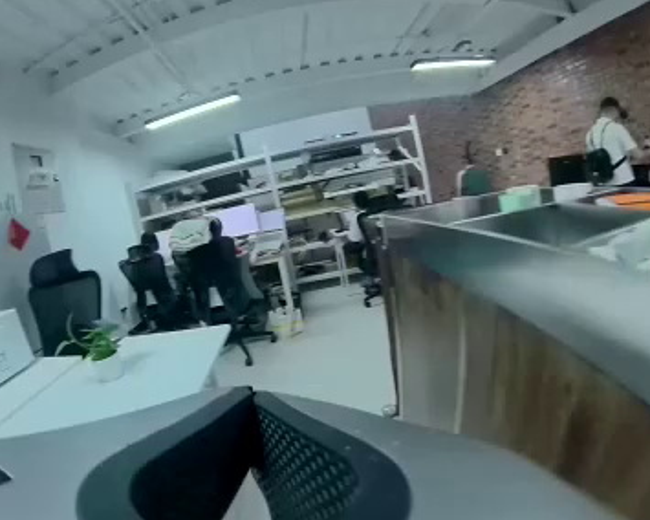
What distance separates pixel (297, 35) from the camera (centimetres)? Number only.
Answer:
241
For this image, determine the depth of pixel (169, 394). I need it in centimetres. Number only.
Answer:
62
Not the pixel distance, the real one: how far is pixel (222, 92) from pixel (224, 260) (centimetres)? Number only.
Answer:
258
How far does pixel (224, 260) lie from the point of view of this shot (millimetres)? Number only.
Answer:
1952
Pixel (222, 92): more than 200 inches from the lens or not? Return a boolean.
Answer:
False
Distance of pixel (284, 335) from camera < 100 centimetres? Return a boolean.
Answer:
False
